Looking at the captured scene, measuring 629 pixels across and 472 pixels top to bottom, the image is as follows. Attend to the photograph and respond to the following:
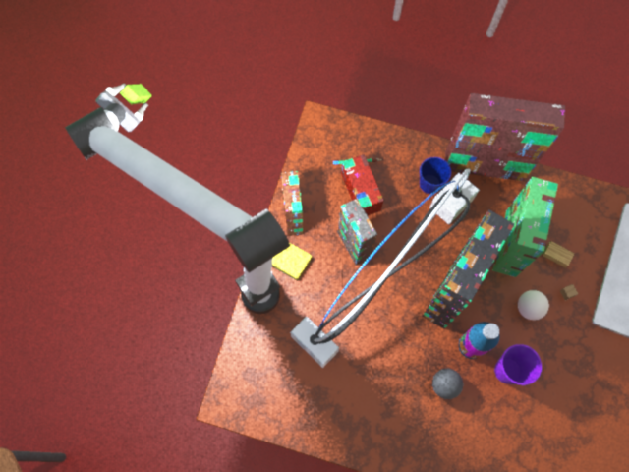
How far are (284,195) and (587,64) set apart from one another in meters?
1.765

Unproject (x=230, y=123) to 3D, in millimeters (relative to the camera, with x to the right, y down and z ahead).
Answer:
(-320, -429, 2623)

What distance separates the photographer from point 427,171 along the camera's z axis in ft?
5.495

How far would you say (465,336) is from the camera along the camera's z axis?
4.914 ft

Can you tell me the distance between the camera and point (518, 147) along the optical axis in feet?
5.029

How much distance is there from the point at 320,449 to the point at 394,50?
174.7cm

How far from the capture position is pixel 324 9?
2.786 meters

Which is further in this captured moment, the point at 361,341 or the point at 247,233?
the point at 361,341

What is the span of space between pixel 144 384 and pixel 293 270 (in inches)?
38.85

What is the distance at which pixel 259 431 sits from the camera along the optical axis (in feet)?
4.931

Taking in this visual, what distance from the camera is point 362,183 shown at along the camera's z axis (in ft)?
5.279

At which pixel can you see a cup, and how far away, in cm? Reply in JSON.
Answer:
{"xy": [433, 174], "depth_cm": 168.7}

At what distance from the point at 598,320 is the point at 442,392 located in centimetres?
41.0

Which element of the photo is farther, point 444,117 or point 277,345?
point 444,117

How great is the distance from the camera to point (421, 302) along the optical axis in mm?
1595

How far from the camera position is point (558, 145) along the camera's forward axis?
260.0cm

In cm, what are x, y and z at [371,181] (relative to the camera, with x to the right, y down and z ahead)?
(13.5, -12.8, 161.1)

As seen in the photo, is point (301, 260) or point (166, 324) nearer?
point (301, 260)
